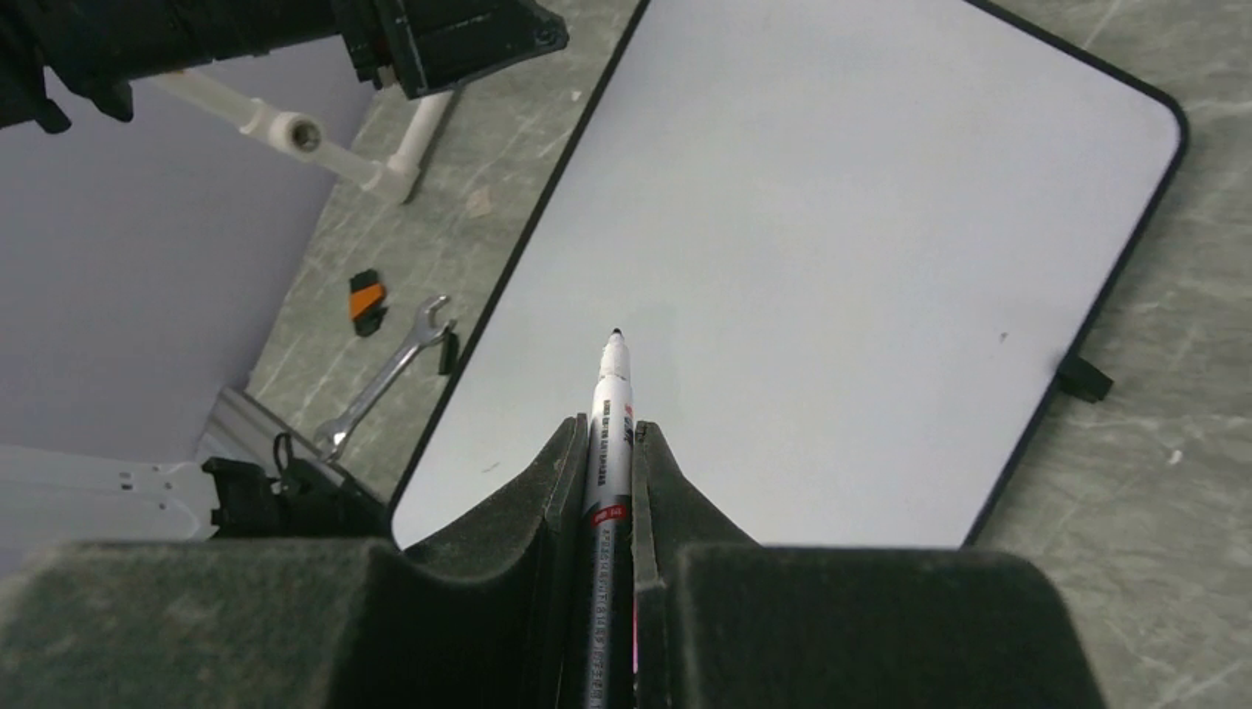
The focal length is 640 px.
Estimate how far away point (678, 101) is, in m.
0.343
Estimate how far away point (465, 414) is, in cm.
35.5
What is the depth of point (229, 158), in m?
0.717
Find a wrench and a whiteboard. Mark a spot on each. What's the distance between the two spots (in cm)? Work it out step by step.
Wrench: at (428, 333), depth ~ 63.6 cm
Whiteboard: at (862, 177), depth ~ 34.2 cm
Offset in the image plane ~ 33.7 cm
Depth offset = 63.6 - 34.2 = 29.4 cm
Total distance = sqrt(offset in the image plane**2 + depth offset**2) = sqrt(33.7**2 + 29.4**2) = 44.7 cm
